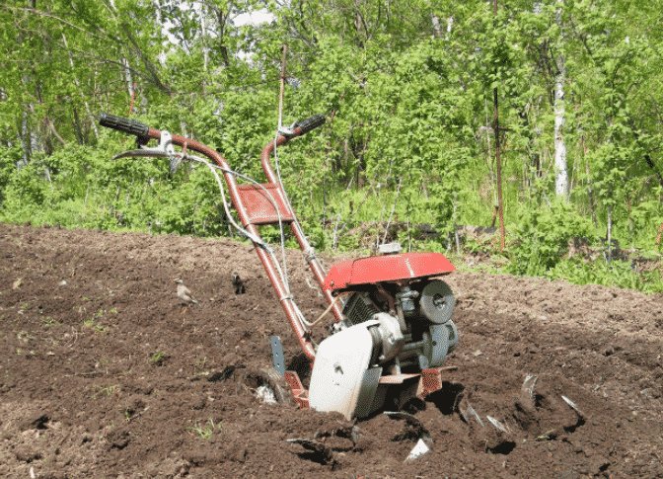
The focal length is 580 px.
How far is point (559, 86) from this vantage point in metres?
7.84

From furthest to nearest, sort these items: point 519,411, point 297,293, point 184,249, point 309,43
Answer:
point 309,43
point 184,249
point 297,293
point 519,411

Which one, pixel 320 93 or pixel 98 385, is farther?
pixel 320 93

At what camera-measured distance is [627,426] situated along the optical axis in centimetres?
283

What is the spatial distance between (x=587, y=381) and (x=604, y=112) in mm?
3420

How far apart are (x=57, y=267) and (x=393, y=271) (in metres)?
4.08

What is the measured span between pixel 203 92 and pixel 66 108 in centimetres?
856

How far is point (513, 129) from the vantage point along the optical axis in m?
6.38

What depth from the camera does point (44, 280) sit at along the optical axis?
506cm

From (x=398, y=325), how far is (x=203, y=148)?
5.99ft

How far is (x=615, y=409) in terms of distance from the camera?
3018 mm

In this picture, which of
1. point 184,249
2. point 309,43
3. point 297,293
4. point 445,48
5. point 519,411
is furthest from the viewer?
point 309,43

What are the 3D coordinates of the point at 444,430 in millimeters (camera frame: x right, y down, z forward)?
(512, 864, 2629)

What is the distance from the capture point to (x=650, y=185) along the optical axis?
26.9 feet

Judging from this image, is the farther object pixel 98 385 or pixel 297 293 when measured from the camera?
pixel 297 293

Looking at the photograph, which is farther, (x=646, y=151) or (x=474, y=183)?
(x=474, y=183)

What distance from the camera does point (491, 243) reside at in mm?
6859

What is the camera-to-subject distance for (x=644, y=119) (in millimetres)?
6914

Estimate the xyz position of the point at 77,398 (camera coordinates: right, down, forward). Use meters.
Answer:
(-1.36, 0.85, 3.10)

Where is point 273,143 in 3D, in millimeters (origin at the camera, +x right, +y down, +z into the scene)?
(-377, -625, 3787)

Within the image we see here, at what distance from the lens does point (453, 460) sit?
2.44 meters

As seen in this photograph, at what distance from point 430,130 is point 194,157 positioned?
3.86 meters

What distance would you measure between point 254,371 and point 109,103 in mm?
15157
